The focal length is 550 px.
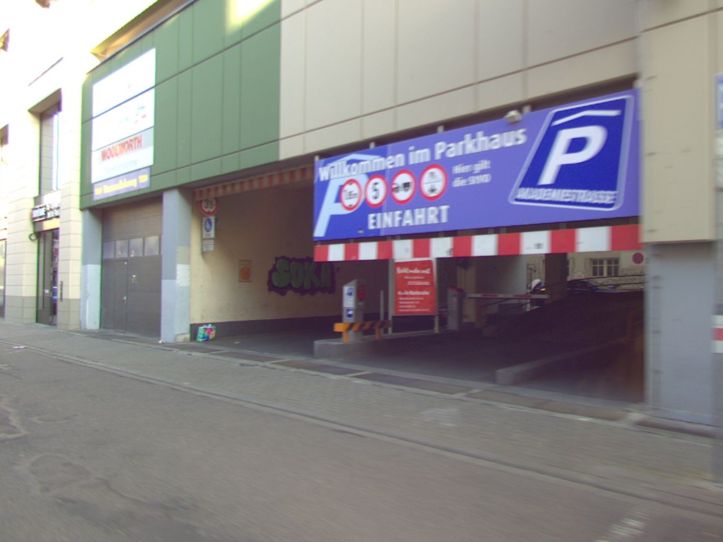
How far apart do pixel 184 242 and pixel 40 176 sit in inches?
481

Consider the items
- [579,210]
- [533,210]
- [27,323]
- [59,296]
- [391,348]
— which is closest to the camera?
[579,210]

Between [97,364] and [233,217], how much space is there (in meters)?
5.66

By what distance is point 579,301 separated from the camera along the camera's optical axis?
18.7 m

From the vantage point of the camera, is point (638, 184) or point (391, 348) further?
point (391, 348)

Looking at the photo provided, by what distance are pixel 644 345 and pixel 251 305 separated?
417 inches

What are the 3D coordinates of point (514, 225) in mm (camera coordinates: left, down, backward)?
(-2126, -608, -7419)

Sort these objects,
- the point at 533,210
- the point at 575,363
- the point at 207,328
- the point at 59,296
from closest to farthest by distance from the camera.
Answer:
1. the point at 533,210
2. the point at 575,363
3. the point at 207,328
4. the point at 59,296

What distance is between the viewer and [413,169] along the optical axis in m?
8.72

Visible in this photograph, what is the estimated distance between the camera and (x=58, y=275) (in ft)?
68.7

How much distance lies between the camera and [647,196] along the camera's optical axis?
6035mm

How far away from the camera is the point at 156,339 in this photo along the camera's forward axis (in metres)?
15.5

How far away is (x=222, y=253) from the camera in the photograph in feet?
51.3

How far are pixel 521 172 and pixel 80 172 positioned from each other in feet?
55.1

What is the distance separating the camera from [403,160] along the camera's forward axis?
8899mm

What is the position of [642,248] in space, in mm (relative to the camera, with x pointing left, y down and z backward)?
(-3331, -253, -6234)

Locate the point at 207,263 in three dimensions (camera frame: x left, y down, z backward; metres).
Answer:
(4.19, -0.21, -15.34)

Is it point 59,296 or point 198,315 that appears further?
point 59,296

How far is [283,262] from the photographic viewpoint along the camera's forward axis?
1711 cm

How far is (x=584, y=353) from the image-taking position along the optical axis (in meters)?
9.92

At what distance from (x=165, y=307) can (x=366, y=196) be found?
7.70m

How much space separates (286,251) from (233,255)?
6.03 ft

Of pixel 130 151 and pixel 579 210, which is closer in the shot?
pixel 579 210
